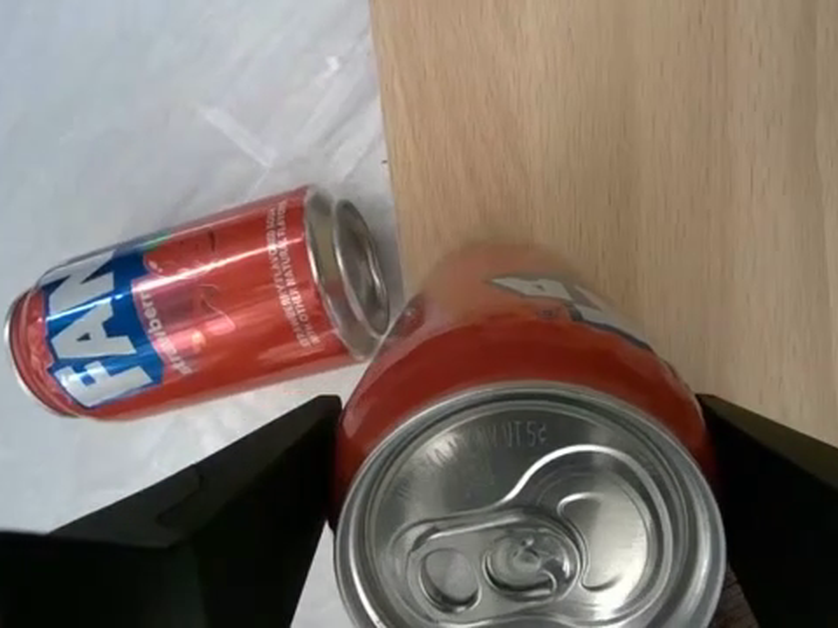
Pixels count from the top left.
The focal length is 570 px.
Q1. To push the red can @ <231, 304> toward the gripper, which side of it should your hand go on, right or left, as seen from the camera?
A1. left

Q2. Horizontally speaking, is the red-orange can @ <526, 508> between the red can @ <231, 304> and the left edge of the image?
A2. no

